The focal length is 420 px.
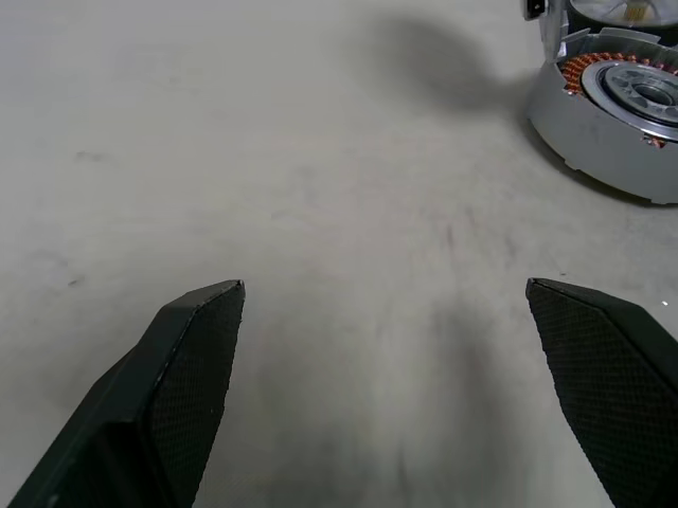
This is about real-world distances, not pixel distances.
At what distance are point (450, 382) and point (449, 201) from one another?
0.060 meters

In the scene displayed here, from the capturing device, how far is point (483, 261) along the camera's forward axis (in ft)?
0.385

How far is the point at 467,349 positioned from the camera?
0.098 metres

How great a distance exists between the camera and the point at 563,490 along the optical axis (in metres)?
0.074

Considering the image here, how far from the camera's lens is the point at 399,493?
82 mm

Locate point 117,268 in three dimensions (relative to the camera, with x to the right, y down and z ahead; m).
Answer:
(-0.056, 0.003, 0.104)

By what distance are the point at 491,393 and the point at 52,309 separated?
0.331ft

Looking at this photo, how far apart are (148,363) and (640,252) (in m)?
0.134

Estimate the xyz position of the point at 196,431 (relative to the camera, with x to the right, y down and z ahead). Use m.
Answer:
(-0.024, 0.029, 0.069)

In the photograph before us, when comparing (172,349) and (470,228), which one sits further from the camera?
(470,228)

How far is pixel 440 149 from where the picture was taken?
0.144 m

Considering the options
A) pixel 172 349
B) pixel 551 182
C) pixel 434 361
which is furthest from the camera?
pixel 551 182

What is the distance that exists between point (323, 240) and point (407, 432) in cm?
5.5

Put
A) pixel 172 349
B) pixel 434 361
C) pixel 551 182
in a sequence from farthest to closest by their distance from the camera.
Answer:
pixel 551 182, pixel 434 361, pixel 172 349

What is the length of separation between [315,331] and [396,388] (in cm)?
2.3

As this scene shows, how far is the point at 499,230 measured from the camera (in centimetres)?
12.5

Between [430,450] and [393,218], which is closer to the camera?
[430,450]

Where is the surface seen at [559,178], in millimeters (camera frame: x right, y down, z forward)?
(75, -26, 141)

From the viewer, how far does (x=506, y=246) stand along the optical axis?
0.122m

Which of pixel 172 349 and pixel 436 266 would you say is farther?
pixel 436 266

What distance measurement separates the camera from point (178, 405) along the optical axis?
6.3 centimetres

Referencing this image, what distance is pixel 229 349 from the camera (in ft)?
0.319

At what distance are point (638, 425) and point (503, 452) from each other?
26 mm
